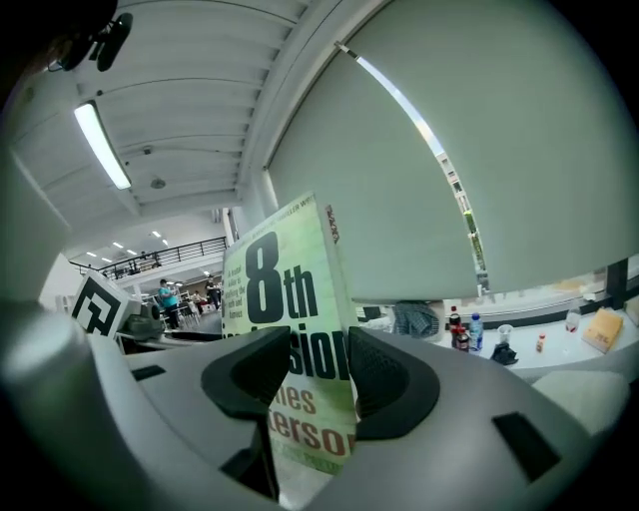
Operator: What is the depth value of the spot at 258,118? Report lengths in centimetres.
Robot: It's 123.3 cm away.
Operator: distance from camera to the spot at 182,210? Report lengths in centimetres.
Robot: The depth is 211.7 cm.
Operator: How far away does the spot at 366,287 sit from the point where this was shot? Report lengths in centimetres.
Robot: Depth: 102.1 cm.
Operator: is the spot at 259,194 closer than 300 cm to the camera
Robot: Yes.
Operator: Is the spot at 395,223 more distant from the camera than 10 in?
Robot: Yes.
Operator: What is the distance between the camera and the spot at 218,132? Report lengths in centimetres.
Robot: The spot at 218,132 sits about 131.9 cm away.
